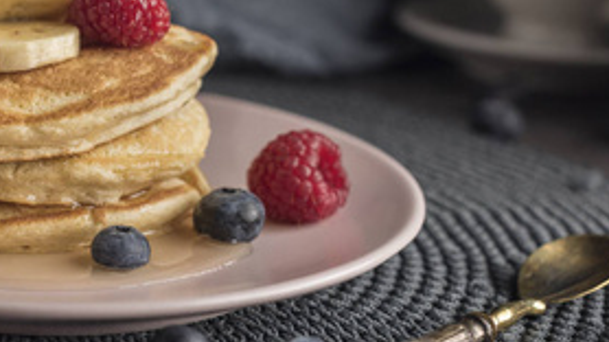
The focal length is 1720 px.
Distance between the banana slice @ (14, 44) and pixel (9, 231) please
Reply in plain English.
I get 4.2 cm.

Please tell me the depth of the raspberry @ (119, 3) as seen from the camera. Reply in plain English.
Depth: 39.3 cm.

What's the depth of the pancake @ (23, 97) in this frame? Reply in plain English.
About 37.9 cm from the camera.

Find the distance between the red raspberry @ (299, 178) and the camera. Reply in plain English.
About 39.4 cm.

Work out how far the banana slice @ (14, 44) is from the camera's viewpoint. Reply in plain English.
It's about 38.2 cm away.

How far away from the viewer does pixel (163, 141) sit? Reply in plain English.
About 38.9 cm.

Work out whether pixel (9, 231) or pixel (493, 191) is the more distant one. Reply in plain English.
Pixel (493, 191) is more distant.

the camera and pixel (12, 106) less than 28 cm apart? Write 1 for yes and 0 for no.
0

